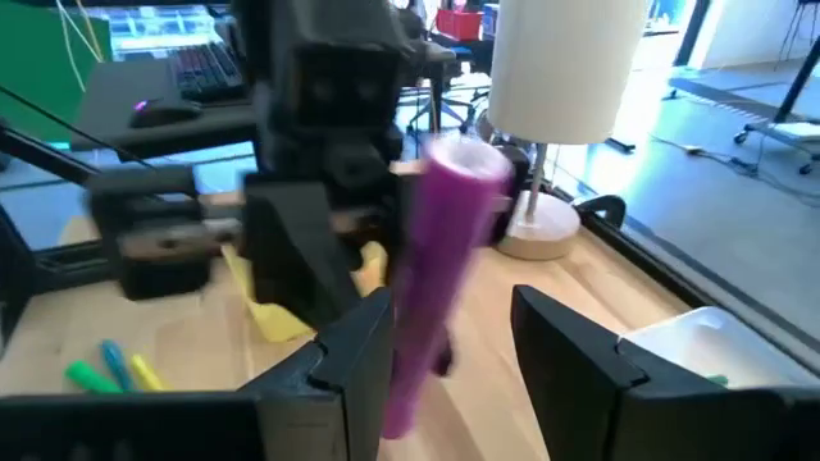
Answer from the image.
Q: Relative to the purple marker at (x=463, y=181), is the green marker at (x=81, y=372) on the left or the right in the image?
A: Left.
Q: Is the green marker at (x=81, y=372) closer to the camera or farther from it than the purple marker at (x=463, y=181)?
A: Farther.
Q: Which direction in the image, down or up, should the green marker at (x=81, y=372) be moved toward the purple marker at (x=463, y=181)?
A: Up.
